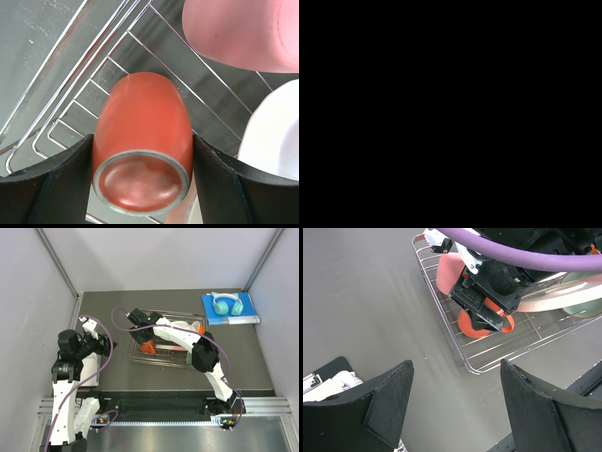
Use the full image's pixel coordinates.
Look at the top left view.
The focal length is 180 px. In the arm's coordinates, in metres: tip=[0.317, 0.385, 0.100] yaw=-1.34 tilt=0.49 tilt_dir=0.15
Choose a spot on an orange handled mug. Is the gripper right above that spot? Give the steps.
Orange handled mug: at (142, 140)
Going straight down, the gripper lands at: (144, 138)
Gap right in the picture ≈ -0.003 m
Gap up in the picture ≈ 0.024 m
Picture right, in the arm's axes = (cos(yaw), sin(yaw)) = (cos(-1.34), sin(-1.34)) = (0.229, -0.973)
Picture up, in the arm's axes = (-sin(yaw), cos(yaw)) = (0.973, 0.229)
Move = gap right × picture right + gap up × picture up = -0.003 × (0.229, -0.973) + 0.024 × (0.973, 0.229) = (0.023, 0.008) m
New position = tip + move = (0.317, 0.385) + (0.023, 0.008) = (0.340, 0.393) m
Distance to move = √(0.023² + 0.008²) = 0.024 m
Lined up (within 0.02 m)? 0.024 ≥ 0.02, so no
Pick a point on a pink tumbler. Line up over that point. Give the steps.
Pink tumbler: at (243, 32)
Going straight down, the gripper lands at: (144, 138)
Gap right in the picture ≈ 0.044 m
Gap up in the picture ≈ 0.078 m
Picture right, in the arm's axes = (cos(yaw), sin(yaw)) = (cos(-1.34), sin(-1.34)) = (0.229, -0.973)
Picture up, in the arm's axes = (-sin(yaw), cos(yaw)) = (0.973, 0.229)
Move = gap right × picture right + gap up × picture up = 0.044 × (0.229, -0.973) + 0.078 × (0.973, 0.229) = (0.086, -0.025) m
New position = tip + move = (0.317, 0.385) + (0.086, -0.025) = (0.403, 0.360) m
Distance to move = √(0.086² + (-0.025)²) = 0.090 m
Already lined up (within 0.02 m)? 0.090 ≥ 0.02, so no
